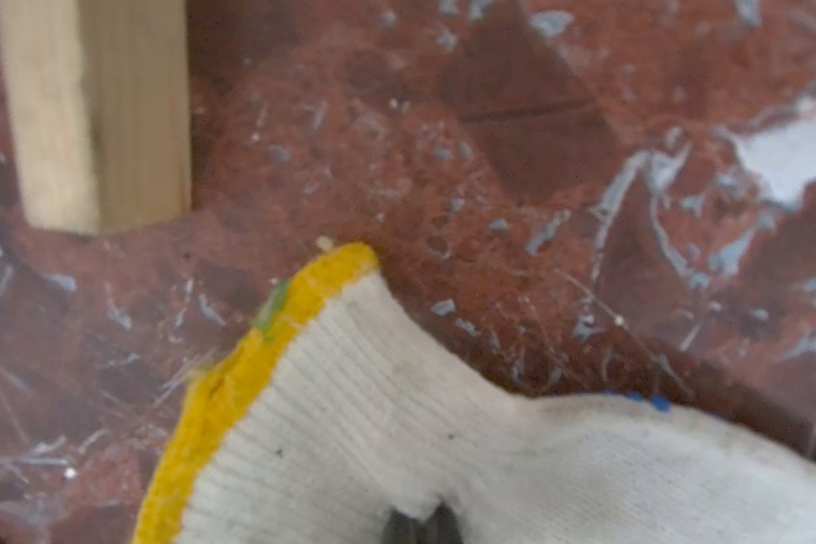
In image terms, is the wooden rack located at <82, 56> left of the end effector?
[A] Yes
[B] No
A
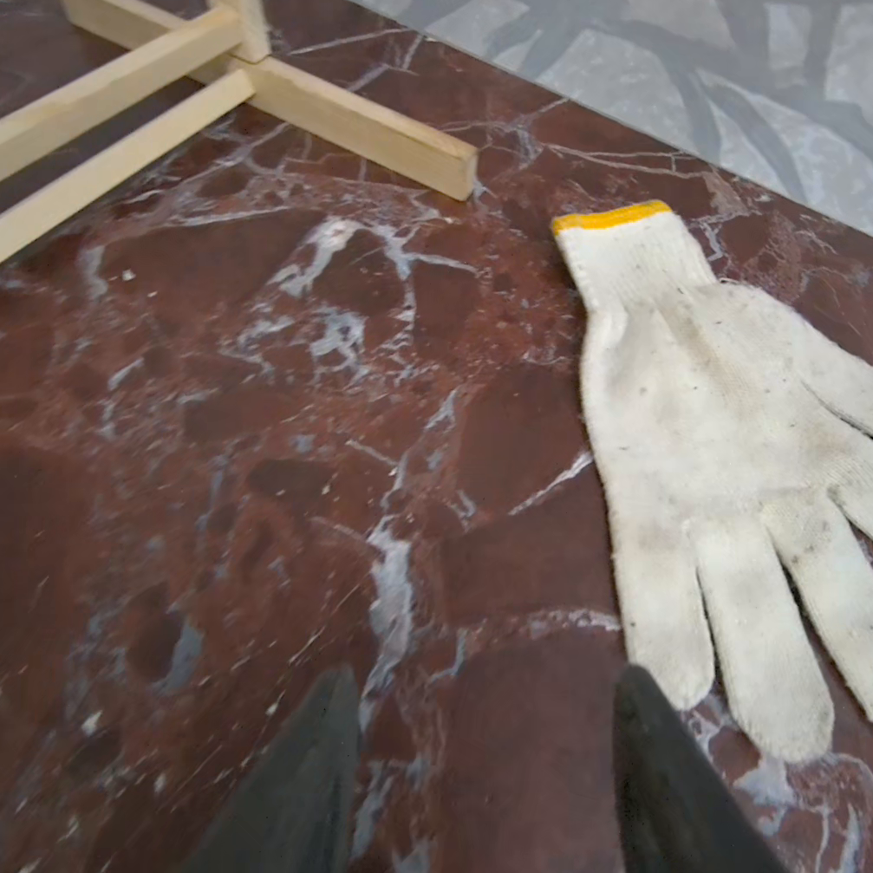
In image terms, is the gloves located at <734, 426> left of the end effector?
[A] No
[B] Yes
A
